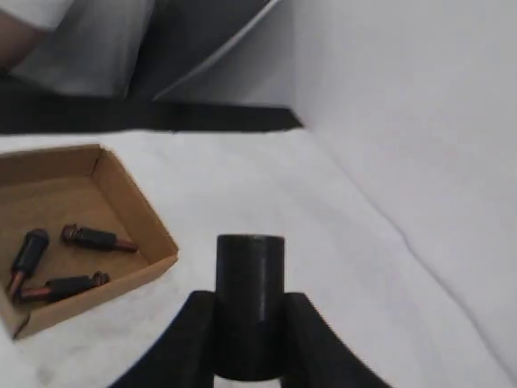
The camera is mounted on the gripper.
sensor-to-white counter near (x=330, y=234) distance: 27 inches
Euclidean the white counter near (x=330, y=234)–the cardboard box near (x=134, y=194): 14 inches
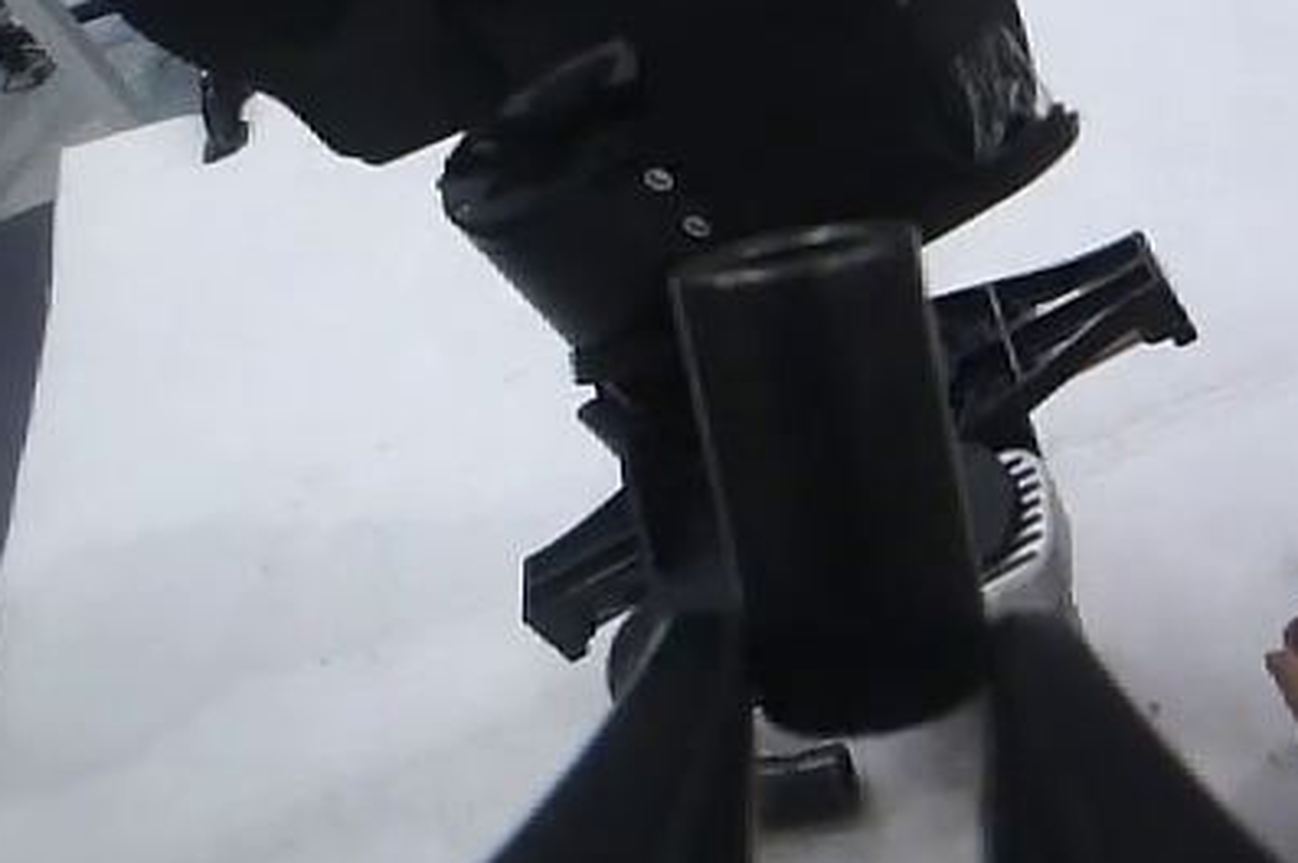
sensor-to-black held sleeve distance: 4 inches
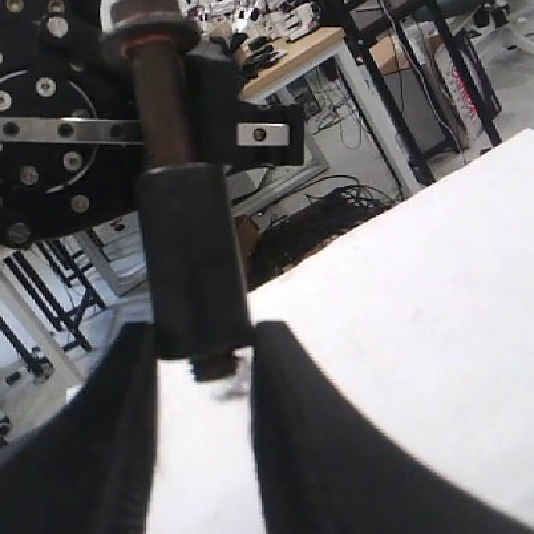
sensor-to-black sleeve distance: 4 inches
